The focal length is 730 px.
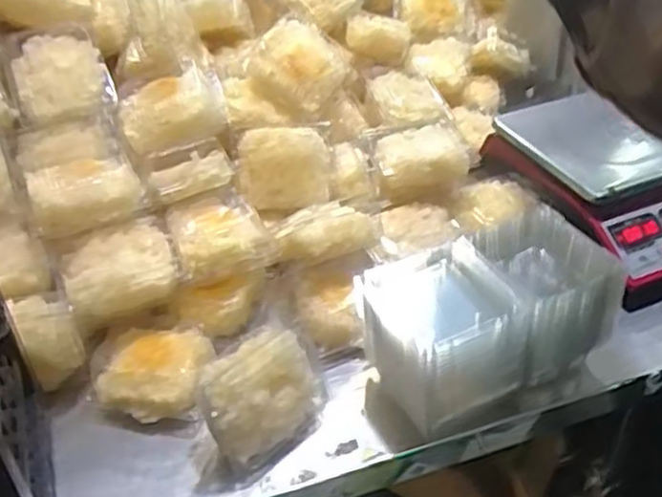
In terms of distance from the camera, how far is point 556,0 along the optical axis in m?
0.662

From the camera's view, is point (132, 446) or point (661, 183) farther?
point (661, 183)

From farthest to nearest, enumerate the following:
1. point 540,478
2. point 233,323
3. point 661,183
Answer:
point 540,478
point 661,183
point 233,323

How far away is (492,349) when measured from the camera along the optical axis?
680 mm

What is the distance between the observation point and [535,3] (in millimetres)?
1301

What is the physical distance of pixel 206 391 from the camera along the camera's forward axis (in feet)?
2.190

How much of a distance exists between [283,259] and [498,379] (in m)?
0.310

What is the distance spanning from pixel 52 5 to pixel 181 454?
56.7 centimetres

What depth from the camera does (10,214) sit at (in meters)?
0.816

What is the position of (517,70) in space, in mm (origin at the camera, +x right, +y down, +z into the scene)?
(324, -310, 1273)

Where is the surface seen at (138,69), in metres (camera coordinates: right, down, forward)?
(-0.252, -0.235, 0.965)

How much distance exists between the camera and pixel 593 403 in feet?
2.572

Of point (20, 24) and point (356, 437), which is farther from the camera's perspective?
point (20, 24)

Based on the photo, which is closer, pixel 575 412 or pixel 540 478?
pixel 575 412

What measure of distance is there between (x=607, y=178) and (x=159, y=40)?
60.1 cm

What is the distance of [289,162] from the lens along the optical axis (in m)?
0.899

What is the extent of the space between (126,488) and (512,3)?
3.370 feet

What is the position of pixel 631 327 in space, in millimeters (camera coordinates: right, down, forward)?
(345, 90, 839)

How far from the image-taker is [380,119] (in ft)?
3.535

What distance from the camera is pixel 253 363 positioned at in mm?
682

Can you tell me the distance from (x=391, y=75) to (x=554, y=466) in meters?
0.741

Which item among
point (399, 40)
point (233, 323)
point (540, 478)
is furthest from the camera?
point (540, 478)

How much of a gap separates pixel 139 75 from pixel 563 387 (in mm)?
643
